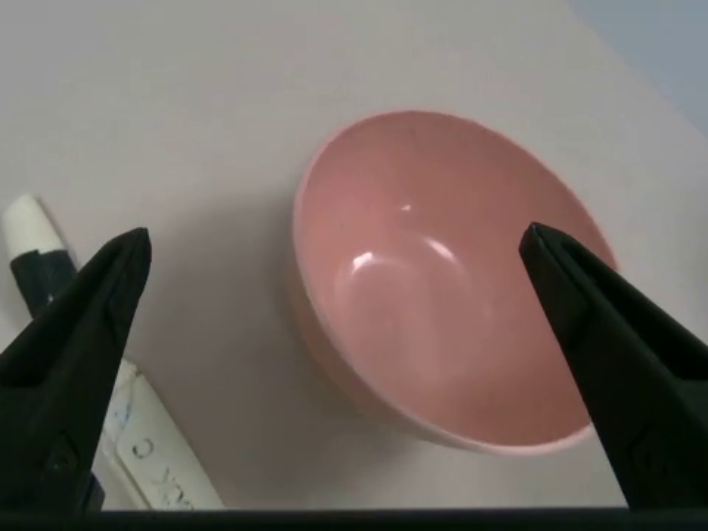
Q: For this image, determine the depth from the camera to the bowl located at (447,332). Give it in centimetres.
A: 25.1 centimetres.
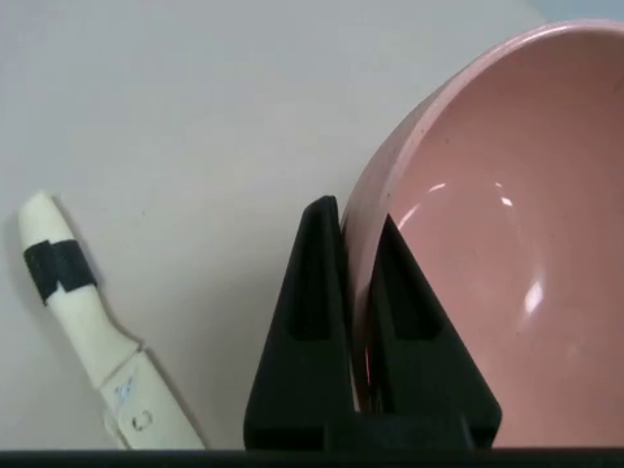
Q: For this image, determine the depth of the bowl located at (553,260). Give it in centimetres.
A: 16.4 centimetres.
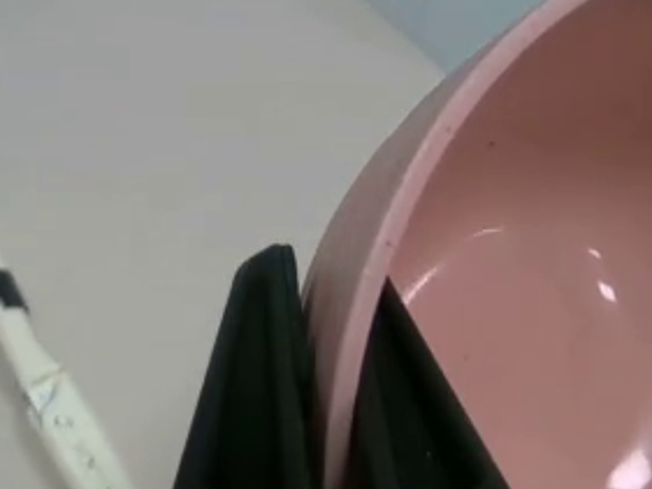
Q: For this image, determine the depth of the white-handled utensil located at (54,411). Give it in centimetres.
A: 31.9 centimetres.
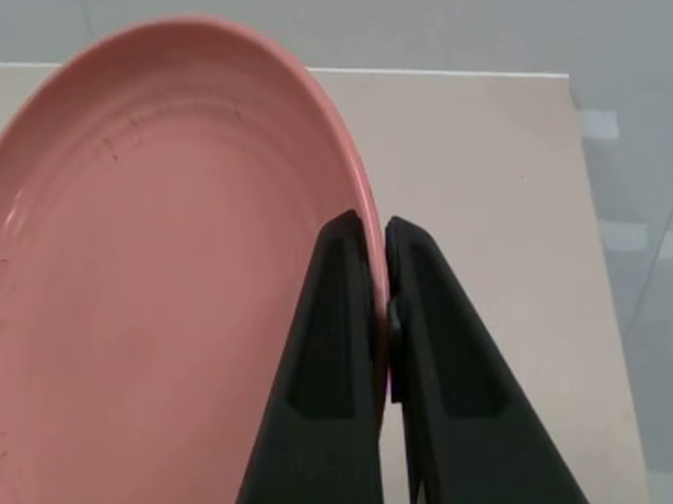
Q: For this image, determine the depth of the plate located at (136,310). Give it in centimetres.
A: 16.7 centimetres.
